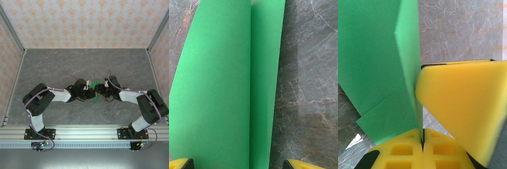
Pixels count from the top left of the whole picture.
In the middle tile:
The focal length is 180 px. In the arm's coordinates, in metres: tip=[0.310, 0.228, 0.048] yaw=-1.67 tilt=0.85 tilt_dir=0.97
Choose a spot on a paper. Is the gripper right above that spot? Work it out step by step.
Paper: at (222, 105)
Going straight down, the gripper lands at: (268, 153)
Error right in the picture ≈ -0.012 m
Error up in the picture ≈ 0.031 m
Picture right, in the arm's axes = (cos(yaw), sin(yaw)) = (cos(-1.67), sin(-1.67)) = (-0.099, -0.995)
Picture up, in the arm's axes = (-sin(yaw), cos(yaw)) = (0.995, -0.099)
Move = error right × picture right + error up × picture up = -0.012 × (-0.099, -0.995) + 0.031 × (0.995, -0.099) = (0.032, 0.009) m
Target = tip + move = (0.310, 0.228) + (0.032, 0.009) = (0.342, 0.237) m
Distance to move = √(0.032² + 0.009²) = 0.033 m
Lined up (within 0.02 m)? 0.033 ≥ 0.02, so no
